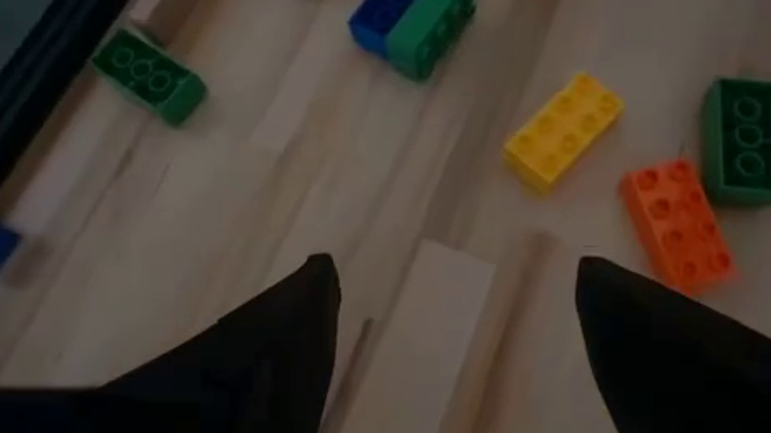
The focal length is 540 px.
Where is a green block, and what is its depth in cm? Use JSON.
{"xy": [138, 65], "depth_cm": 31.8}
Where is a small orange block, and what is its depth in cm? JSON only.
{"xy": [672, 214], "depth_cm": 26.2}
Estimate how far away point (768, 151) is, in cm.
27.0
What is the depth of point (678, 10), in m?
0.326
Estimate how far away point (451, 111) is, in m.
0.315
